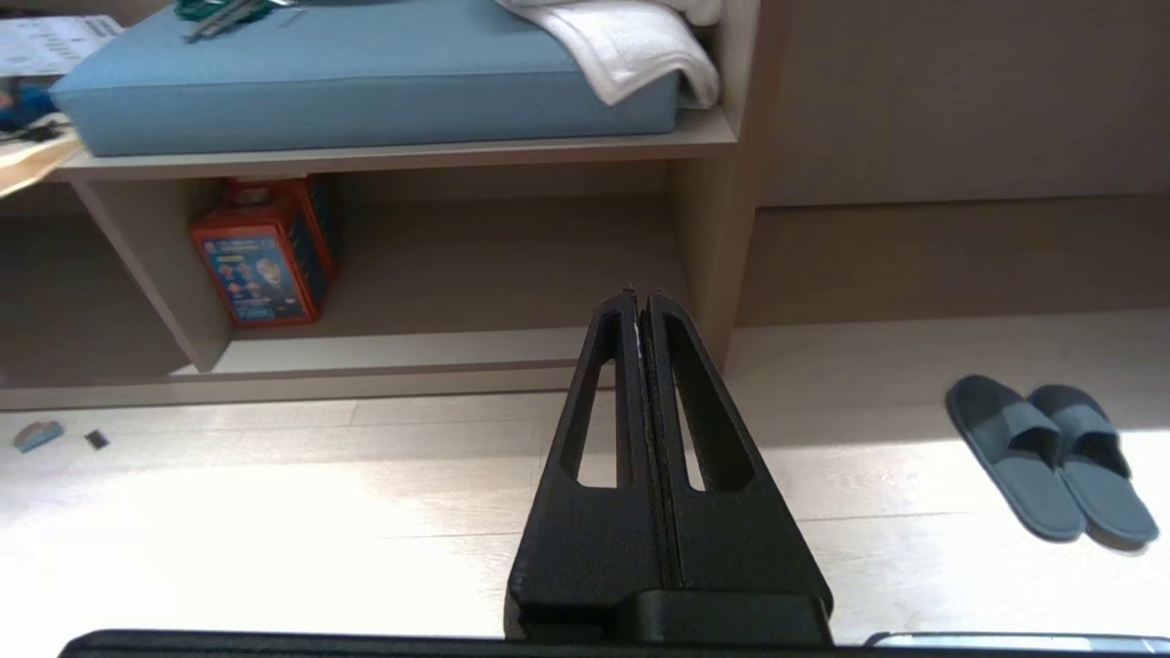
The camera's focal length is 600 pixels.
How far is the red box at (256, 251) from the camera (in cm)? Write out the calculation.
Actual size ≈ 19.5 cm
Opposite edges: (241, 207), (283, 324)
Size in the image = √((283 − 241)² + (324 − 207)²) = 124 px
Depth = focal length × actual size ÷ size in the image = 600 × 19.5 ÷ 124 = 94.4 cm
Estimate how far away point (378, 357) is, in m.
0.95
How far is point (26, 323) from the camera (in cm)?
101.8
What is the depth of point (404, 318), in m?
1.01
